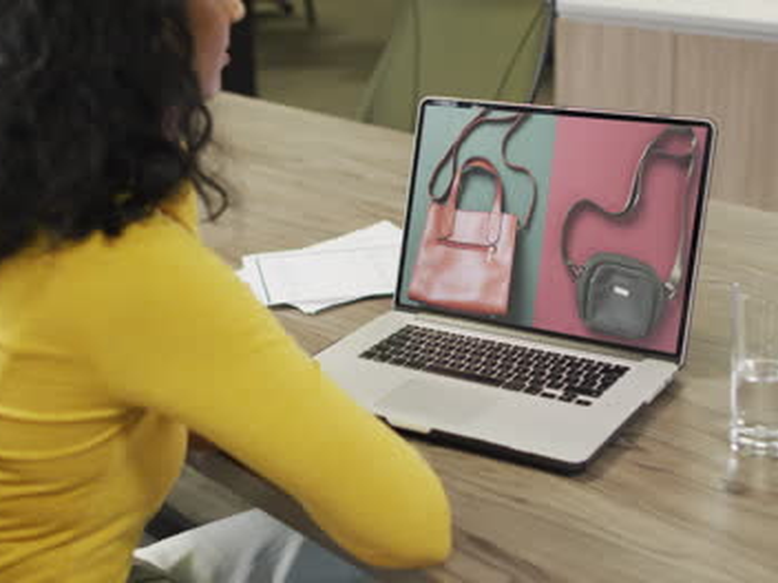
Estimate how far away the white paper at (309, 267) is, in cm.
160.1
